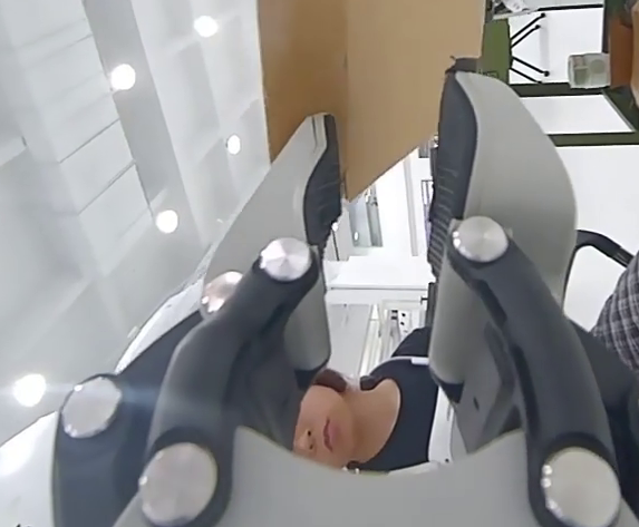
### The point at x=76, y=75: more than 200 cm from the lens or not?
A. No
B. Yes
B

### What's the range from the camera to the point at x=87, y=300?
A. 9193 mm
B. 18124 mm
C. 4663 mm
C

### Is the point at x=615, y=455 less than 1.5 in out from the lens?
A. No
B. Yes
A

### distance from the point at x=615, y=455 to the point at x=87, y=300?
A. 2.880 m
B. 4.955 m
B

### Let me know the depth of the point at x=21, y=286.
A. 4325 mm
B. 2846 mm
A

